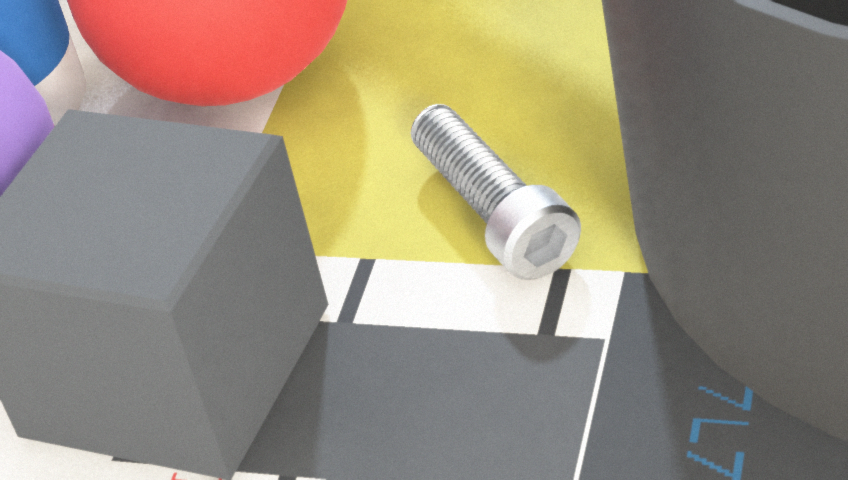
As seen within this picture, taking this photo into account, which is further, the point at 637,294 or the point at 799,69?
the point at 637,294

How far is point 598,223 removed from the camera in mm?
388

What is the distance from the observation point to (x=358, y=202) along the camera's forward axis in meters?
0.406

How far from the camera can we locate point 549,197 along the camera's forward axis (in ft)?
1.215

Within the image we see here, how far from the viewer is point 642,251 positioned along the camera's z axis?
37.7cm

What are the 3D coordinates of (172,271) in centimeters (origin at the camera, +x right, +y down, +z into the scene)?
(-4.5, 0.6, 32.4)

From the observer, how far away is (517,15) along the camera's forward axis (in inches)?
17.68

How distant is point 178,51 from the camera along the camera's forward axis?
1.330ft

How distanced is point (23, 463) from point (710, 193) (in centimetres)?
14.9

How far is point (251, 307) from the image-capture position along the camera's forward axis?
1.139 feet

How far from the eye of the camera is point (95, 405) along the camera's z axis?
0.348 metres

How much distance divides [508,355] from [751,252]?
65mm

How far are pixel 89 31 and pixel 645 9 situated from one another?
0.159m

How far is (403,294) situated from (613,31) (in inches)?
3.15

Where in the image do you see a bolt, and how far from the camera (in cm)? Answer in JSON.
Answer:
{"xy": [499, 196], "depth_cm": 37.8}

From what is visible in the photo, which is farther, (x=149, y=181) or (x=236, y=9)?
(x=236, y=9)

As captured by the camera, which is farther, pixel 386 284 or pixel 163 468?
pixel 386 284

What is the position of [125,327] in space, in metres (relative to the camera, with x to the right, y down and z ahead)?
(-0.054, 0.016, 0.326)
